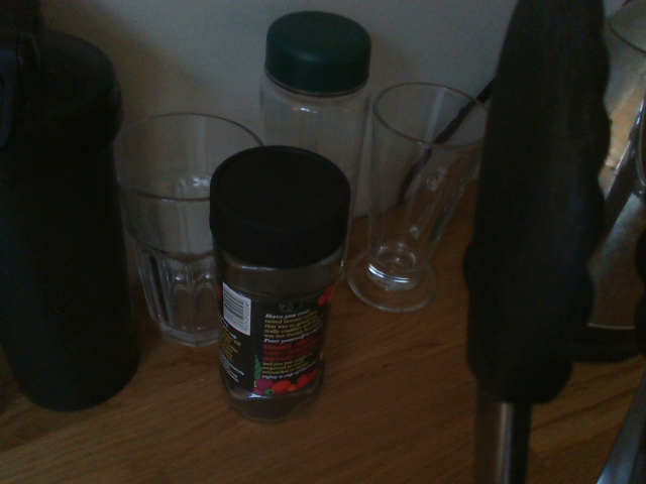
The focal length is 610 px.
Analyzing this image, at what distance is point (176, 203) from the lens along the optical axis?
0.327 meters

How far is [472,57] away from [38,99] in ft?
1.139

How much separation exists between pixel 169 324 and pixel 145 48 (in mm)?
178

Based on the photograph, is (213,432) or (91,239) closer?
(91,239)

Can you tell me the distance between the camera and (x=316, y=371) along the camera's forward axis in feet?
1.251

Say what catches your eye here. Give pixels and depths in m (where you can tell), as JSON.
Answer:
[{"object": "green-lidded clear bottle", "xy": [315, 107]}, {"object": "jar", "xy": [268, 328], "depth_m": 0.316}, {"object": "tumbler", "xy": [182, 232], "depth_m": 0.344}, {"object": "black shaker", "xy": [61, 222], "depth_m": 0.276}]

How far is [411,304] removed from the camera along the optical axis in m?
0.483

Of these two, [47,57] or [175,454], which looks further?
[175,454]

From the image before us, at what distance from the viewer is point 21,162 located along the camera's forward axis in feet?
0.796

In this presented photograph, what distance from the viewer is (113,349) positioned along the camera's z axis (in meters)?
0.366

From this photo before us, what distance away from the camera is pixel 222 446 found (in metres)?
0.377

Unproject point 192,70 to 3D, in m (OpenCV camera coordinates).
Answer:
(-0.080, -0.107, 0.378)

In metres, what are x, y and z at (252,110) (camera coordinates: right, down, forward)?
(-0.048, -0.091, 0.419)

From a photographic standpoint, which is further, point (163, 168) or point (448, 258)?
point (448, 258)

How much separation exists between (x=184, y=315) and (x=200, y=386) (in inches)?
1.92

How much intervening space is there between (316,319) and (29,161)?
0.514 ft

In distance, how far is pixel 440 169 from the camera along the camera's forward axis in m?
0.387

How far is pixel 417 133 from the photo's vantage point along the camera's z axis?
42.8 centimetres
